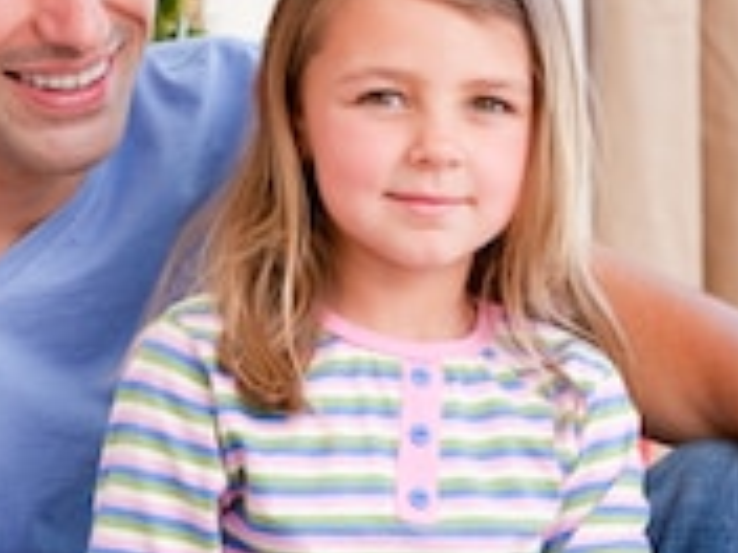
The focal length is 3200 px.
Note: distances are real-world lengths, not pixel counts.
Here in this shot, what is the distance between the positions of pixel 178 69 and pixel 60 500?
1.04 feet

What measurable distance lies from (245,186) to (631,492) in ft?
1.00

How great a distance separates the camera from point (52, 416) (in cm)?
214

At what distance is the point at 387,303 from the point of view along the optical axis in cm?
197

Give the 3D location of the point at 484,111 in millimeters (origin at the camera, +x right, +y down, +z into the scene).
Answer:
(69, -100, 1939)

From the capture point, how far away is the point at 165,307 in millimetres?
2049

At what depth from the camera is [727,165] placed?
3825 millimetres

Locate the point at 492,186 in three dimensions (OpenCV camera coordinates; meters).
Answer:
(0.07, -0.05, 1.92)

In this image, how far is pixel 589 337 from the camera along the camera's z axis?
2.06m

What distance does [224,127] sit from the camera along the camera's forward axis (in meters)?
2.21

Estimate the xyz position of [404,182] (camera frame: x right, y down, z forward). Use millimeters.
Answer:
(21, -56, 1909)

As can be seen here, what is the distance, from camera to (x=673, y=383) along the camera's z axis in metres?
2.13

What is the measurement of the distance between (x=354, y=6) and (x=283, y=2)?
0.08 metres

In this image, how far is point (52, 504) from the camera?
84.9 inches

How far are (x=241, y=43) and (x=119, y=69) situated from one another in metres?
0.23

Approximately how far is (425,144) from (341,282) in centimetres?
12

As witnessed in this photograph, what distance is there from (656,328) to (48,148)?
16.4 inches

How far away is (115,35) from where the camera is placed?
205cm
